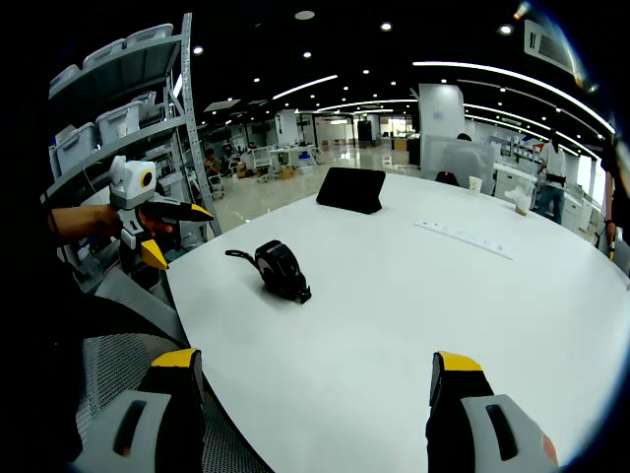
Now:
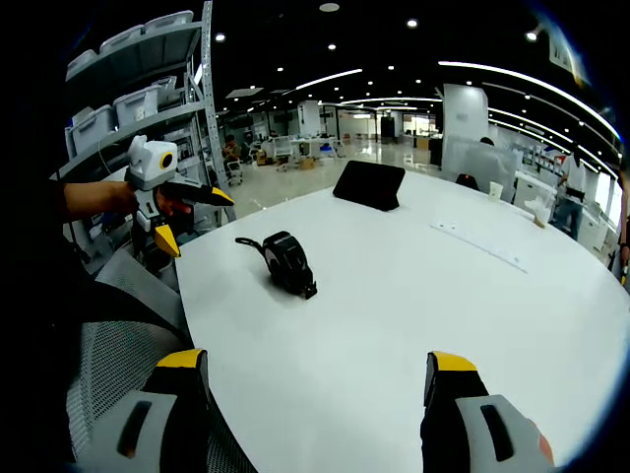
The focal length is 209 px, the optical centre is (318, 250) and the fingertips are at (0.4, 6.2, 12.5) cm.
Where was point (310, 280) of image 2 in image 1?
[304, 285]
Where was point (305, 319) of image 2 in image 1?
[302, 325]
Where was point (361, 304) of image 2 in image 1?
[355, 305]
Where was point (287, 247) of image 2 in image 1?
[280, 255]
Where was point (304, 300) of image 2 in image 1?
[299, 304]
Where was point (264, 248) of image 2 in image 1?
[256, 258]
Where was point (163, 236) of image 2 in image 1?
[150, 250]
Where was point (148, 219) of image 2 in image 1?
[133, 235]
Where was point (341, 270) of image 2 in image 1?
[332, 274]
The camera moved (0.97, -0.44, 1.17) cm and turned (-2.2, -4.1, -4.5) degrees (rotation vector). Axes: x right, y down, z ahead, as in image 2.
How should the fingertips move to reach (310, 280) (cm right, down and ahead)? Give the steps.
Match in image 1: (304, 285)
Lens distortion: small
Corrected for the turn = (304, 285) rotated by (2.2, 4.1, 4.5) degrees = (317, 276)
Shift in x = 317 - 310 = 7 px, too small to triangulate
Depth ≈ 32.8 cm
Right of the camera = (x - centre x) × depth / focal length = (310 - 318) × 32.8 / 209 = -1.3 cm
Down from the camera = (y - centre y) × depth / focal length = (280 - 250) × 32.8 / 209 = 4.7 cm
From the fingertips = (right, down, depth) - fingertips = (-1.3, 4.7, 32.8) - (0.4, 6.2, 12.5) = (-1.7, -1.5, 20.3) cm
Would the fingertips close on that exact spot? no
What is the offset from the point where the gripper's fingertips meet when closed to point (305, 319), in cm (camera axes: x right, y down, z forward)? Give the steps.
Match in image 1: (302, 325)
Lens distortion: small
Corrected for the turn = (302, 325) rotated by (2.2, 4.1, 4.5) degrees = (312, 315)
Shift in x = 312 - 305 = 7 px, too small to triangulate
Depth ≈ 29.0 cm
Right of the camera ≈ -1.8 cm
Down from the camera ≈ 10.1 cm
From the fingertips = (right, down, depth) - fingertips = (-1.8, 10.1, 29.0) - (0.4, 6.2, 12.5) = (-2.2, 3.9, 16.5) cm
Would the fingertips close on that exact spot? no
